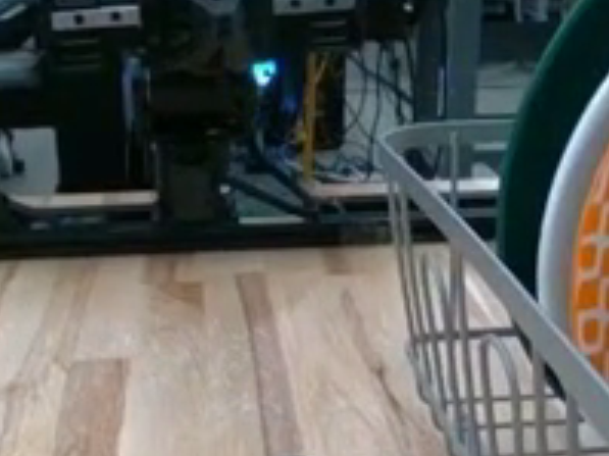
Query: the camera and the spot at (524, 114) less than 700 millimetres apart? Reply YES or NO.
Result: YES
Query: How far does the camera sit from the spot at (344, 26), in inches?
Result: 24.6 inches
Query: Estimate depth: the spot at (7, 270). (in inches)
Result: 28.9 inches
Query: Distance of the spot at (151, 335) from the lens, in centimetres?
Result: 61.9 centimetres
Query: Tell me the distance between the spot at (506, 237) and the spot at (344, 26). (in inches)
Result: 10.4 inches
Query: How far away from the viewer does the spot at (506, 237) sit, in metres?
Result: 0.401 metres
